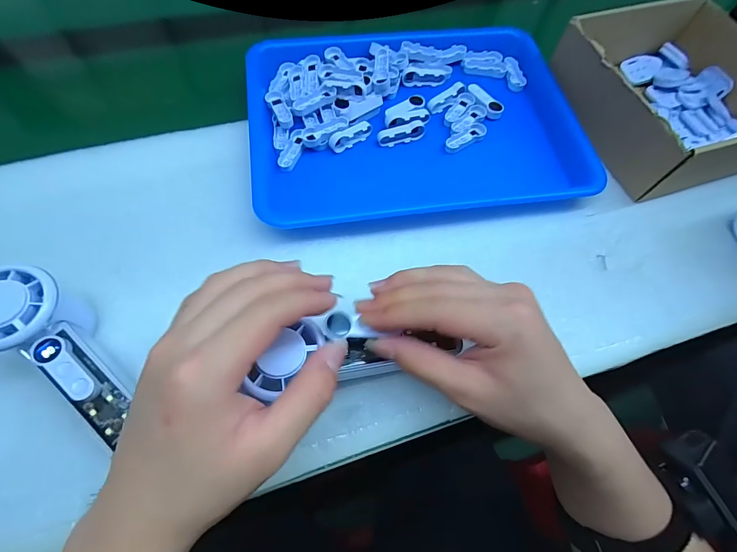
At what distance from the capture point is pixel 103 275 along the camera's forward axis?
301 millimetres

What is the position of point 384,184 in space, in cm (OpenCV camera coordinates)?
(1.6, -9.5, 37.7)

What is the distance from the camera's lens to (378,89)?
0.40 meters

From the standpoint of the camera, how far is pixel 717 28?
16.59 inches

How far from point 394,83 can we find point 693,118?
1.135 ft

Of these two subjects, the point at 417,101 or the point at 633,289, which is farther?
the point at 417,101

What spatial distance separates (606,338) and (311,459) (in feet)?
0.84

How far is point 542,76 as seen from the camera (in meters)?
0.42

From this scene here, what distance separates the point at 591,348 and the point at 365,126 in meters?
0.29

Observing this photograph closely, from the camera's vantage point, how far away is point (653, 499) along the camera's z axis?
0.23 m

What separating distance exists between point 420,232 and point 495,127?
156mm

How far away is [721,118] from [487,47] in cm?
27.7

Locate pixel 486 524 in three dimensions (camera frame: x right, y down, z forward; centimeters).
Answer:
(12.2, 25.9, 38.1)

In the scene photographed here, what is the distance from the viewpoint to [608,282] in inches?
13.09

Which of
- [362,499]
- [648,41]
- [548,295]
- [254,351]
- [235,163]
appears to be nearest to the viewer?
[254,351]

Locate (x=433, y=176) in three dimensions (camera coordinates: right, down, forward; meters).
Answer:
(0.068, -0.103, 0.381)

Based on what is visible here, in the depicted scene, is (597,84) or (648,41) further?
(648,41)

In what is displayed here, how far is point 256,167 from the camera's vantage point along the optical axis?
337 mm

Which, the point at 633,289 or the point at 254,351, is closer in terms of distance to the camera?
the point at 254,351

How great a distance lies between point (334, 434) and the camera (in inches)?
10.34

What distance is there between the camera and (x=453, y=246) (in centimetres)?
34.0

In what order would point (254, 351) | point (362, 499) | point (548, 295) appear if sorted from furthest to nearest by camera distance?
point (362, 499) > point (548, 295) > point (254, 351)

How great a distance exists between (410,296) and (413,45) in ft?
1.14
